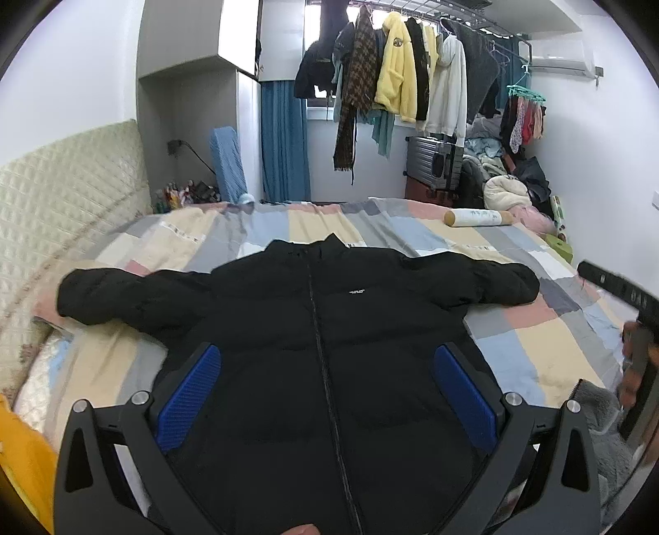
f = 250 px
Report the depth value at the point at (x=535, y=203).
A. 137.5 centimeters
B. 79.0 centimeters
A.

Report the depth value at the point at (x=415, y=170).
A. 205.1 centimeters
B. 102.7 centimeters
A.

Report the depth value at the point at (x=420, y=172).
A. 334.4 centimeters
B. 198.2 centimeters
B.

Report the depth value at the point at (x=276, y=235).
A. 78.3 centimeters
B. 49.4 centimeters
A.

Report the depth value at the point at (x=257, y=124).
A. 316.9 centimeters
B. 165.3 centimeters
B.

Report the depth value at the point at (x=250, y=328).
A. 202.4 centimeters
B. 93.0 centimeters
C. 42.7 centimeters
C.

